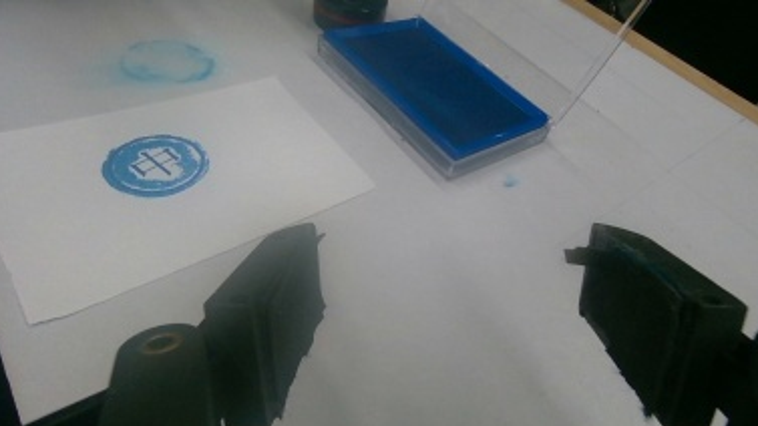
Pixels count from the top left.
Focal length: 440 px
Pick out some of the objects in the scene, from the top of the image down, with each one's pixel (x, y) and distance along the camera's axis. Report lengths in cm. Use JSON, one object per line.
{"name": "blue ink pad", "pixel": [161, 61], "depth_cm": 24.9}
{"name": "blue ink pad", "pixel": [463, 117], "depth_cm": 25.4}
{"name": "blue ink pad", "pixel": [161, 165], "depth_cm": 20.2}

